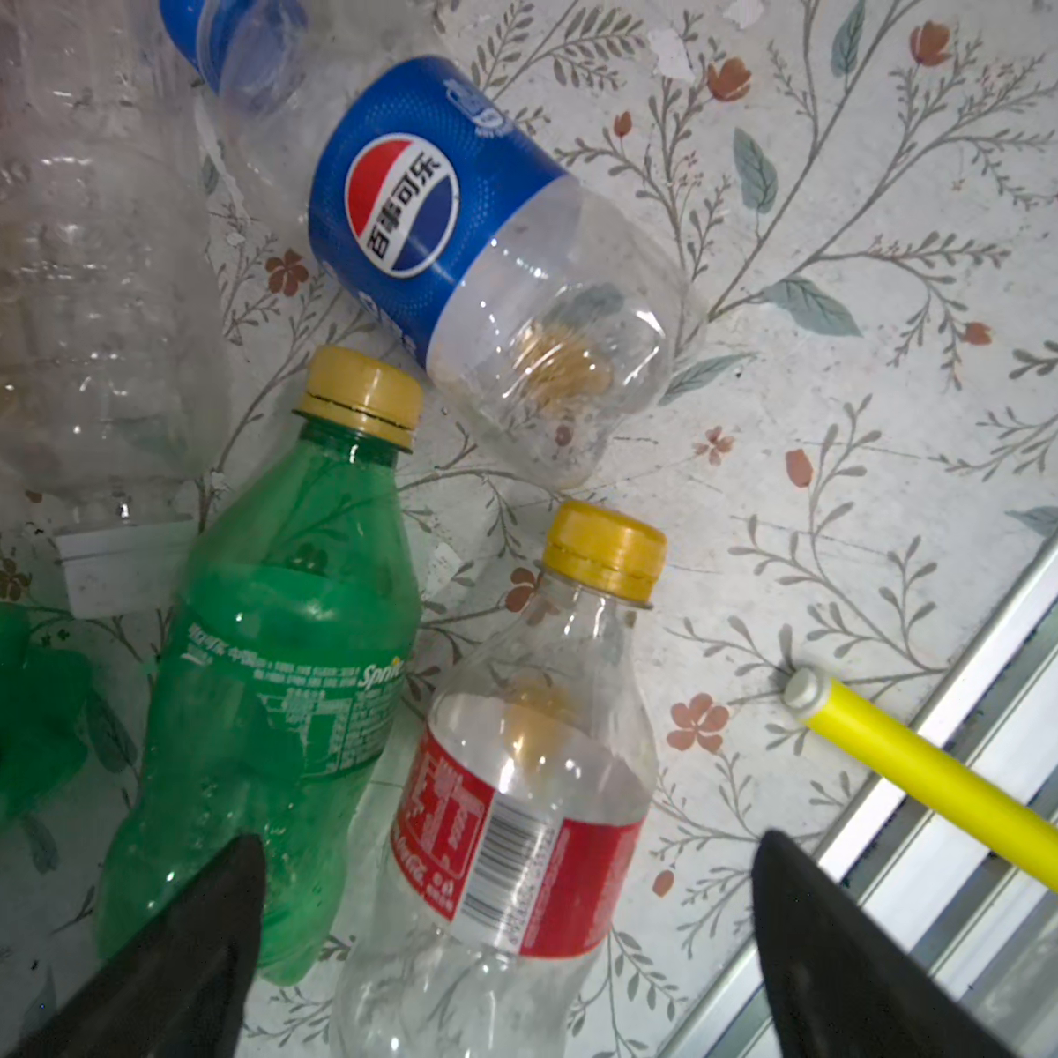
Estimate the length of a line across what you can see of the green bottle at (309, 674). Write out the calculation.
Physical size ≈ 5.6 cm
Edge pixels: (169, 637), (399, 699)
Size in the image = sqrt((399 - 169)^2 + (699 - 637)^2) = 238 px
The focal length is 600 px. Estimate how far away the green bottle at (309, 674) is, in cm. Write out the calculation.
Distance = focal length * physical size / size in the image = 600 * 5.6 / 238 = 14.1 cm
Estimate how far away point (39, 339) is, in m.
0.134
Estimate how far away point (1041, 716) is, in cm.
18.0
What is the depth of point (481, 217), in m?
0.127
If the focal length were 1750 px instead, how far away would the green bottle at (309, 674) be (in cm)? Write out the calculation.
Distance = focal length * physical size / size in the image = 1750 * 5.6 / 238 = 41.2 cm
